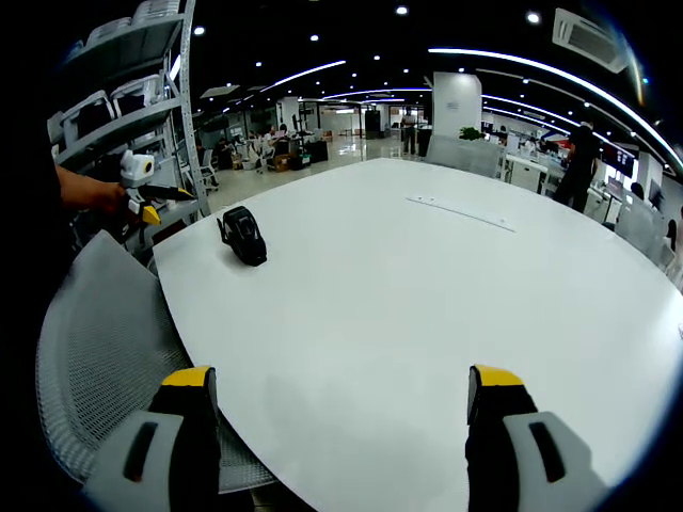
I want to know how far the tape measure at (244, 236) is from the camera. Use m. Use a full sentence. The range from the camera to the tape measure at (244, 236) is 0.34 m.
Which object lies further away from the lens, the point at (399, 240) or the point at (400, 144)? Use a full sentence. Of the pair the point at (399, 240) and the point at (400, 144), the one farther out is the point at (400, 144).
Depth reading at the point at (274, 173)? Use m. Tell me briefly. The camera depth at the point at (274, 173) is 4.42 m.
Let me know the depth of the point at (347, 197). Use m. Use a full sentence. The distance between the lens and the point at (347, 197) is 0.59 m.
